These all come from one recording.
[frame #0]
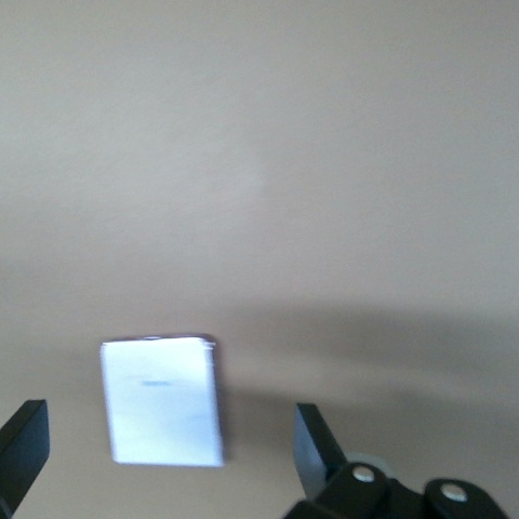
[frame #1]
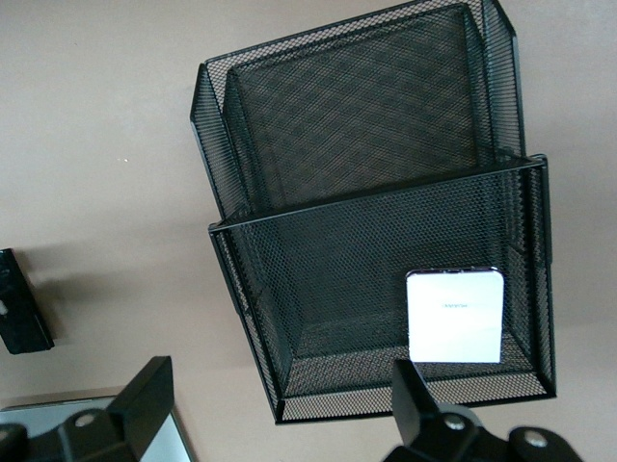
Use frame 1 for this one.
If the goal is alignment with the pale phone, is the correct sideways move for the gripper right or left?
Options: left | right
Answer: right
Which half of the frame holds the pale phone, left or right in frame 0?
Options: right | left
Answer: left
